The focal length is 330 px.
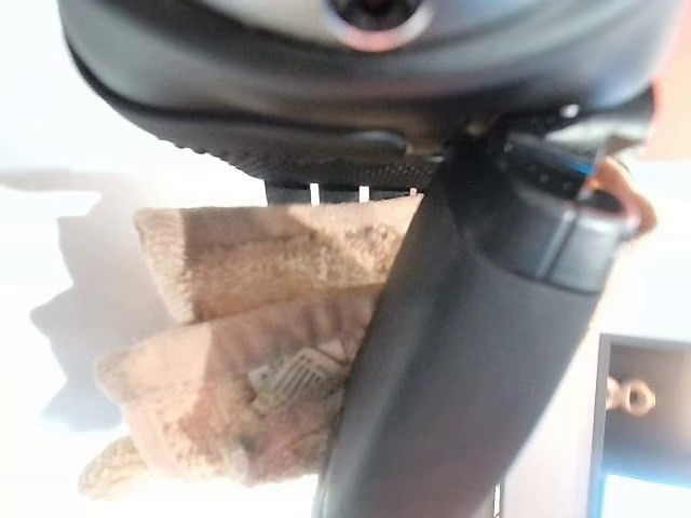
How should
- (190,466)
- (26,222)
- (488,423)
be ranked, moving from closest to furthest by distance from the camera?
(488,423)
(190,466)
(26,222)

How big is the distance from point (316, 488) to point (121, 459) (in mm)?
55

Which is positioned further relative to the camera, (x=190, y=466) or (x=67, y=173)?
(x=67, y=173)

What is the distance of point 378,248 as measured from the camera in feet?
0.300

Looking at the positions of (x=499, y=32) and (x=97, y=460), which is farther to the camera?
(x=97, y=460)

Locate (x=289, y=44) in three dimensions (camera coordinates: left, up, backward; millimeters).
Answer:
(9, 30, -43)

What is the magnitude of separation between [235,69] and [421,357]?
0.056 meters

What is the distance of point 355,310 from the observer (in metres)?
0.087

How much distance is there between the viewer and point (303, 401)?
8.9 cm

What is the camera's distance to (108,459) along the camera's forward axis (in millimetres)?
93

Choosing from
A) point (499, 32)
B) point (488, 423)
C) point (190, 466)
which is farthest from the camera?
point (190, 466)

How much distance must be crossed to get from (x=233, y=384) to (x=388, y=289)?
0.050m

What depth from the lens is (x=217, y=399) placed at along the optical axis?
0.087m

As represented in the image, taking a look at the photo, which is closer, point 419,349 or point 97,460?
point 419,349

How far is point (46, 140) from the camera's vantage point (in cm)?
11.5

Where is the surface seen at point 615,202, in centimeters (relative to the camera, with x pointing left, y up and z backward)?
(-4.2, 1.2, -5.4)

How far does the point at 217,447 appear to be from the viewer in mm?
87

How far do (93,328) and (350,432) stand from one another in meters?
0.121

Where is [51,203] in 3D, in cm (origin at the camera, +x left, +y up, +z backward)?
(11.2, 2.5, -11.8)

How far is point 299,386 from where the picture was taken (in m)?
0.089

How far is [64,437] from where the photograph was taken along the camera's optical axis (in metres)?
0.123

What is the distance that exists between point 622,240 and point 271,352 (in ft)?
0.259

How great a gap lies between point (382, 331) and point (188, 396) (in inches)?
2.19
